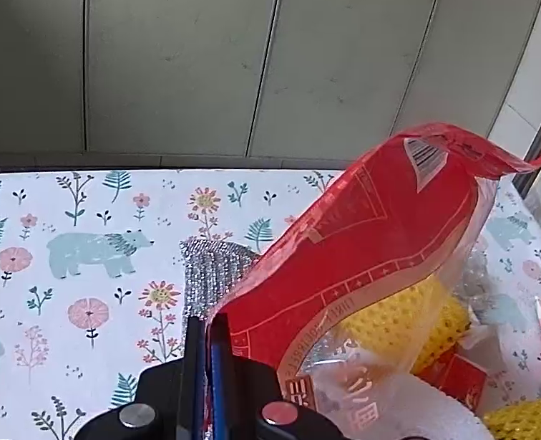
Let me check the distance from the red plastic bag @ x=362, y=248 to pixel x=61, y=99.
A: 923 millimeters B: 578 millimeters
A

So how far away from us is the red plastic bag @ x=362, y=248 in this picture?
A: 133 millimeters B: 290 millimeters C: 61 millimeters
A

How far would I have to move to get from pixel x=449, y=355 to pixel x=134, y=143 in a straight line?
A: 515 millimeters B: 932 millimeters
B

